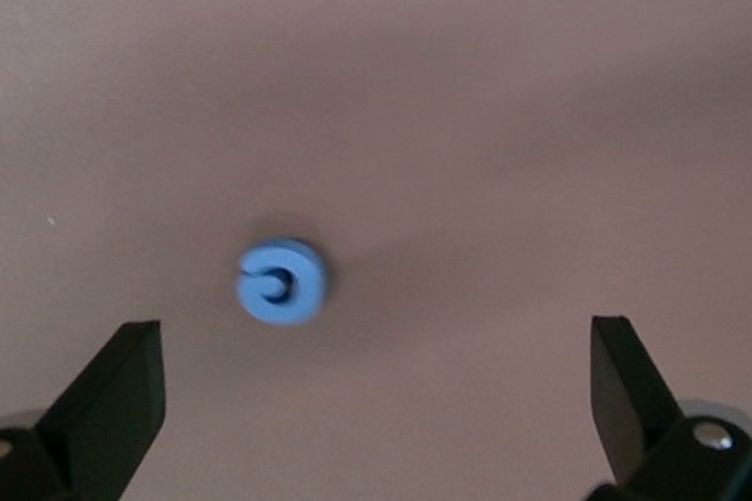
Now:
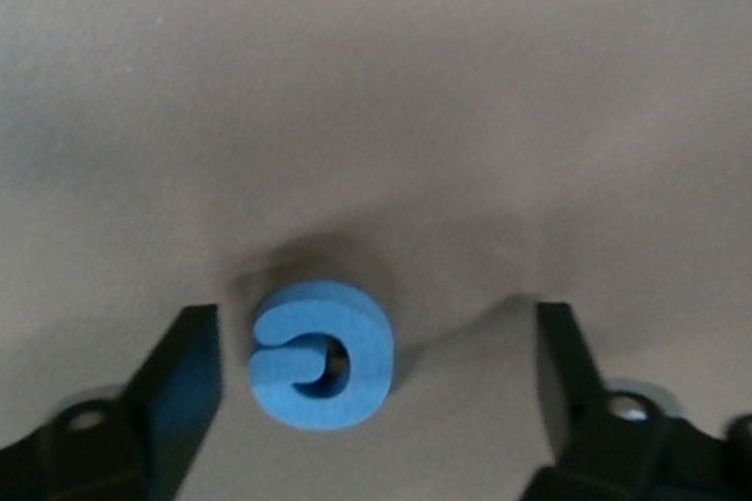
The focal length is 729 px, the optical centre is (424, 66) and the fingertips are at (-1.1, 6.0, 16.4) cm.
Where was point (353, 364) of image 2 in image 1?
[301, 287]
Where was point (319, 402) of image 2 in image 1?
[281, 308]
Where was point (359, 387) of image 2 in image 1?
[304, 300]
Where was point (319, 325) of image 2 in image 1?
[283, 264]
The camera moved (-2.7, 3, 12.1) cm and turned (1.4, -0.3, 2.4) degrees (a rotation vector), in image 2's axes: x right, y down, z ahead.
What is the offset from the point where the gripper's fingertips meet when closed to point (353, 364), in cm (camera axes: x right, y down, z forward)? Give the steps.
Same point in image 1: (301, 287)
Lens distortion: small
With the camera's turn undone = (301, 287) rotated by (-1.4, 0.3, -2.4) degrees = (314, 311)
Shift in y = 311 - 364 = -53 px
Pixels from centre = 311 - 66 = 245 px
Depth = (focal length * move down - pixels from centre * move ahead) / shift = (729 * 3 - 245 * 12.1) / (-53) = (2187 - 2964.5) / (-53) = -777.5 / (-53) = 14.7 cm
Right of the camera = (x - centre x) * depth / focal length = (353 - 424) * 14.7 / 729 = -1.4 cm
Down from the camera = (y - centre y) * depth / focal length = (364 - 66) * 14.7 / 729 = 6.0 cm
From the fingertips = (right, down, depth) - fingertips = (-1.4, 6.0, 14.7) - (-1.1, 6.0, 16.4) = (-0.3, 0.0, -1.7) cm
Between the fingers? yes
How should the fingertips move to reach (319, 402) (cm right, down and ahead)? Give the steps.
Same point in image 1: (281, 308)
Lens distortion: small
With the camera's turn undone = (281, 308) rotated by (-1.4, 0.3, -2.4) degrees = (294, 333)
Shift in y = 333 - 402 = -69 px
Pixels from centre = 333 - 66 = 267 px
Depth = (focal length * move down - pixels from centre * move ahead) / shift = (729 * 3 - 267 * 12.1) / (-69) = (2187 - 3230.7) / (-69) = -1043.7 / (-69) = 15.1 cm
Right of the camera = (x - centre x) * depth / focal length = (319 - 424) * 15.1 / 729 = -2.2 cm
Down from the camera = (y - centre y) * depth / focal length = (402 - 66) * 15.1 / 729 = 7.0 cm
From the fingertips = (right, down, depth) - fingertips = (-2.2, 7.0, 15.1) - (-1.1, 6.0, 16.4) = (-1.1, 1.0, -1.3) cm
Between the fingers? yes
